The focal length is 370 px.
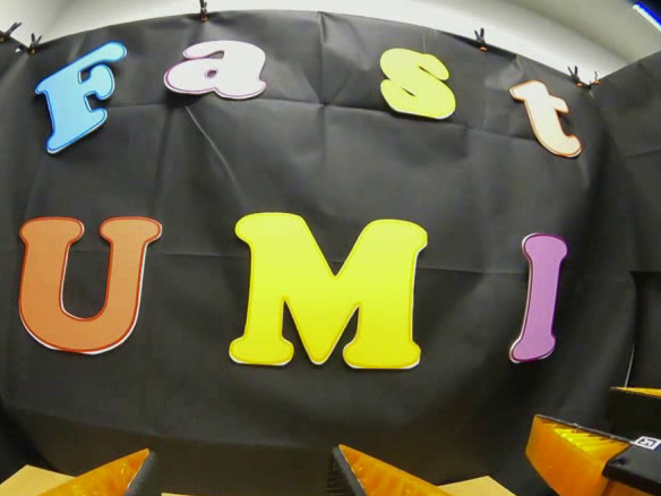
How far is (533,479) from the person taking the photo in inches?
25.30

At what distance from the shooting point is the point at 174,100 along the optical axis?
25.01 inches

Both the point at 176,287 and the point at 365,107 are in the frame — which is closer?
the point at 176,287

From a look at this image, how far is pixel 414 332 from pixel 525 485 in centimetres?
61.5

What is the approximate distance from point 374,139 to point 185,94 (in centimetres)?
38.7

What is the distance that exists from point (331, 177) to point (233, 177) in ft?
0.554

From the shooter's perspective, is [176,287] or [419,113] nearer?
[176,287]

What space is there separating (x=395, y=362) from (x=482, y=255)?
0.290 m

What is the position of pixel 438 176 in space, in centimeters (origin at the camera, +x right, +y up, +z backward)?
(21.7, 16.5, -68.7)

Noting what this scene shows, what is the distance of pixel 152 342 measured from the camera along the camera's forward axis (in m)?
0.508

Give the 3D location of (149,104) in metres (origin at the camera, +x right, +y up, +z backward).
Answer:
(-0.341, 0.351, -0.623)

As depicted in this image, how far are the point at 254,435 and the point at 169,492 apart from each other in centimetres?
22.1

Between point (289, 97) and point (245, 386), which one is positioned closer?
point (245, 386)

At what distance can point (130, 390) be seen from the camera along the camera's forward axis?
1.565 ft

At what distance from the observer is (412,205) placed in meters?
0.653

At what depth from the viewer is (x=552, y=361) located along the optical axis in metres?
0.673

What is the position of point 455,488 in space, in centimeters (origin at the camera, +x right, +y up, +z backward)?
(31.3, -56.0, -59.2)

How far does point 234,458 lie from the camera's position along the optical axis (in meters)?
0.496

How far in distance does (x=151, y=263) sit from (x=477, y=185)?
2.122 ft

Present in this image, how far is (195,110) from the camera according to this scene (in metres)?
0.632

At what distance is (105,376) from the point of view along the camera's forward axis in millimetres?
471
